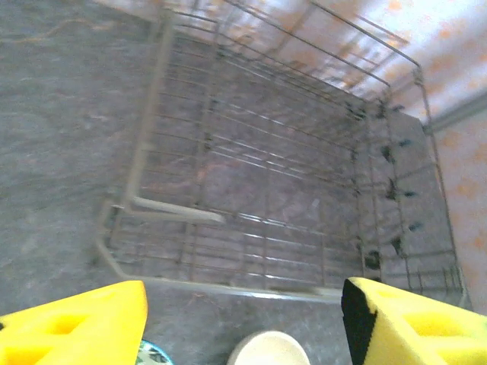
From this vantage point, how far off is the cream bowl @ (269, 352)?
391 mm

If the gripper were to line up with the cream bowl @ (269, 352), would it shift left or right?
Right

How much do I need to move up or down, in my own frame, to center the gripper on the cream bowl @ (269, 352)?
Down by 299 mm

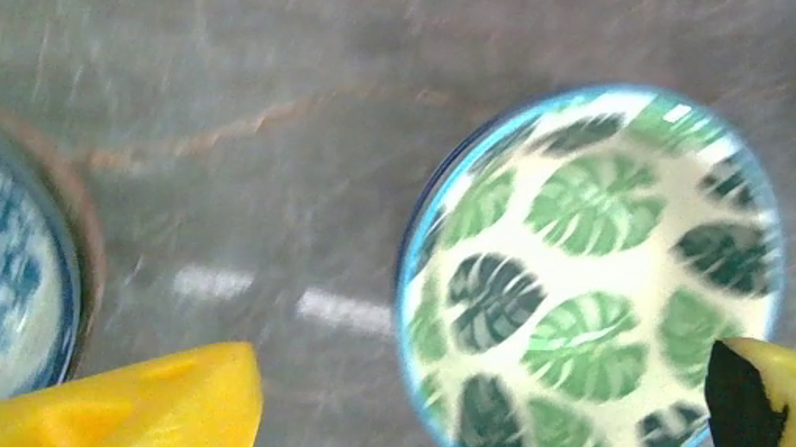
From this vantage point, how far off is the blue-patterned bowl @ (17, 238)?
190 mm

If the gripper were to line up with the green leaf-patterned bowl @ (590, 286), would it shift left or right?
Right

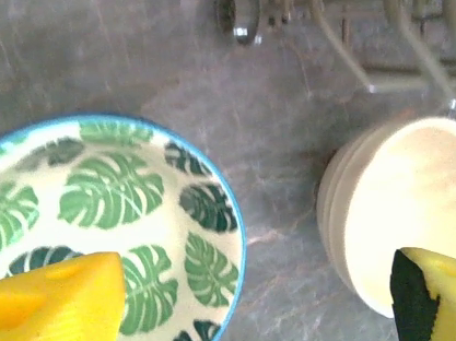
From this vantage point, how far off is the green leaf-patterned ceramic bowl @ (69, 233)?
200 mm

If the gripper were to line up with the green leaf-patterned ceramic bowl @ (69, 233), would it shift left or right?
Left

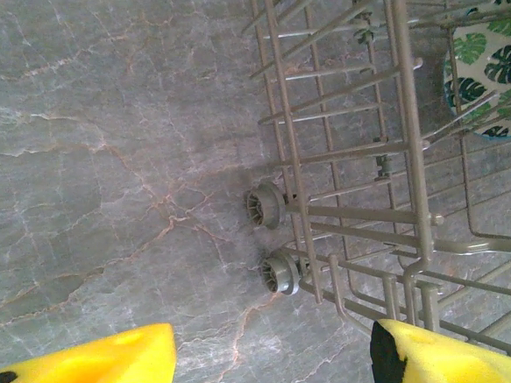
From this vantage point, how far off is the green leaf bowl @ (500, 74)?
326 mm

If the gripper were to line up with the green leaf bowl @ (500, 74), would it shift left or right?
Right

